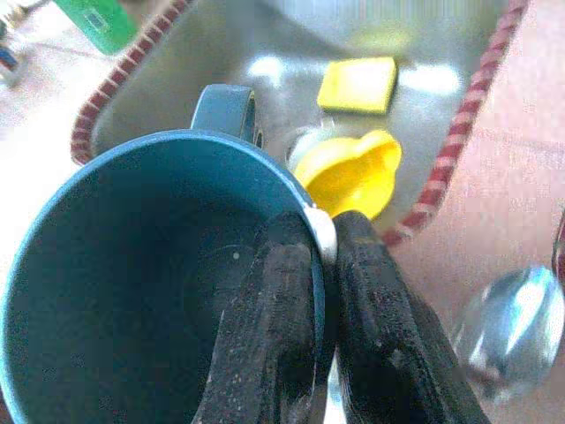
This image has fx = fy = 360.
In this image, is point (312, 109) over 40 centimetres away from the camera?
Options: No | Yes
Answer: Yes
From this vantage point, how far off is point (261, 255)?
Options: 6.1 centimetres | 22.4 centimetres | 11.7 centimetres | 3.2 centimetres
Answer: 6.1 centimetres
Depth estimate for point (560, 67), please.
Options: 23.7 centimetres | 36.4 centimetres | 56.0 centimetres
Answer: 23.7 centimetres
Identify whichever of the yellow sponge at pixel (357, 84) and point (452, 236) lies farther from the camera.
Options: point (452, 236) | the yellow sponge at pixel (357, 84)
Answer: the yellow sponge at pixel (357, 84)
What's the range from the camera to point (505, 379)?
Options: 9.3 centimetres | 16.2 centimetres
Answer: 16.2 centimetres
